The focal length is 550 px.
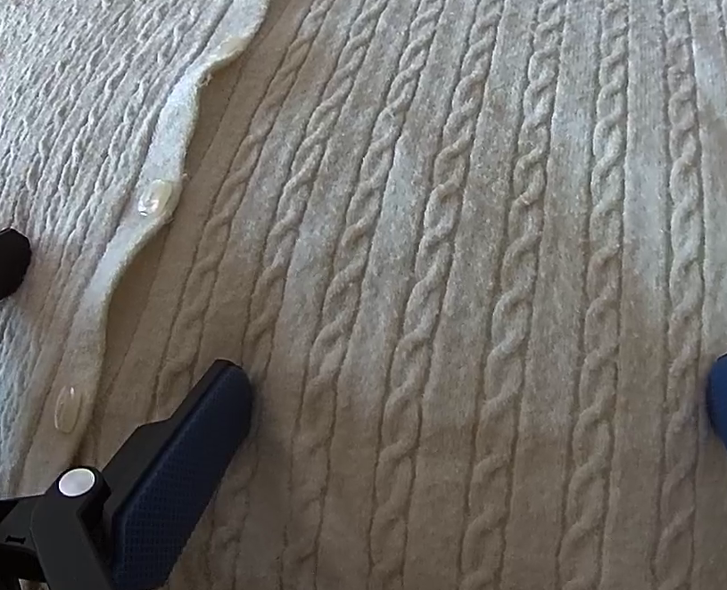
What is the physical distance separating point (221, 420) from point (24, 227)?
123 mm

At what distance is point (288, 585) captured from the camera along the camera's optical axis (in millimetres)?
112

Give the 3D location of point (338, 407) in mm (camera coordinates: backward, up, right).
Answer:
(-123, -26, -6)

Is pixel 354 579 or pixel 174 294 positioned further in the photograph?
pixel 174 294

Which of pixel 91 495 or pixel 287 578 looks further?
pixel 287 578

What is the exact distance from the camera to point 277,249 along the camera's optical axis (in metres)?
0.14

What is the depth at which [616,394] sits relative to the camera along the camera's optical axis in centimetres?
10.8

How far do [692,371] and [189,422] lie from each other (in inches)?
4.16

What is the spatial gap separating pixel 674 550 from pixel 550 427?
0.131 ft

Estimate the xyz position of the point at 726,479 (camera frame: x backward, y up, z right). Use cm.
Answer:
(-9.6, -4.4, 7.5)

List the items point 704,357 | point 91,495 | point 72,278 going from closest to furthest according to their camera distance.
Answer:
1. point 91,495
2. point 704,357
3. point 72,278

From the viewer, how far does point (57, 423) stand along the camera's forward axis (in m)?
0.14

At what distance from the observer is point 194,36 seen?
19.1 cm

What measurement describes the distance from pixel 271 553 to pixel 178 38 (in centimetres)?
18.5

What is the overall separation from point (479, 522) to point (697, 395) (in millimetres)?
55

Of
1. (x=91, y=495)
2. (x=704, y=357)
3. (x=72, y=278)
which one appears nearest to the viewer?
(x=91, y=495)

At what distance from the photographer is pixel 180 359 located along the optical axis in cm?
13.8

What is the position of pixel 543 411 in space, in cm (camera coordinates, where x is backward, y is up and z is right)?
(-11.1, -2.6, 3.7)

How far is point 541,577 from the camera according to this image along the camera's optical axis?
100 mm

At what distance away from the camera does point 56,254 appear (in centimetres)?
16.5

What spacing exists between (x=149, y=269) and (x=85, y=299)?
2.4 cm

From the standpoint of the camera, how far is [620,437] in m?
0.10
